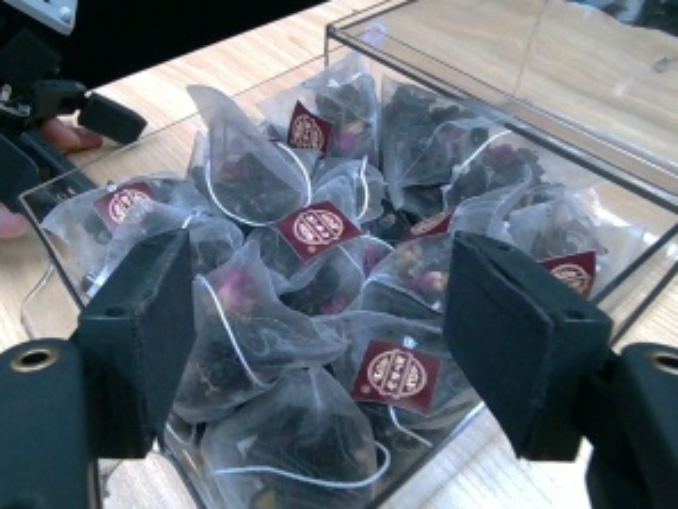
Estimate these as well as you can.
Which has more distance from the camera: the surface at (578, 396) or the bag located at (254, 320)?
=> the bag located at (254, 320)
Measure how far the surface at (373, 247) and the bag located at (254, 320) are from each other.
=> 4.7 cm
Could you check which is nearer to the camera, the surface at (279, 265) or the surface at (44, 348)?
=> the surface at (44, 348)
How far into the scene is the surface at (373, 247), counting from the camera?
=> 15.9 cm
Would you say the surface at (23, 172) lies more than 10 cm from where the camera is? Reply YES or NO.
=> YES
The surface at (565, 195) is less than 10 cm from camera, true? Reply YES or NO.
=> NO
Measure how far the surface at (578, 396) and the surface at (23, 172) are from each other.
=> 23.9 cm
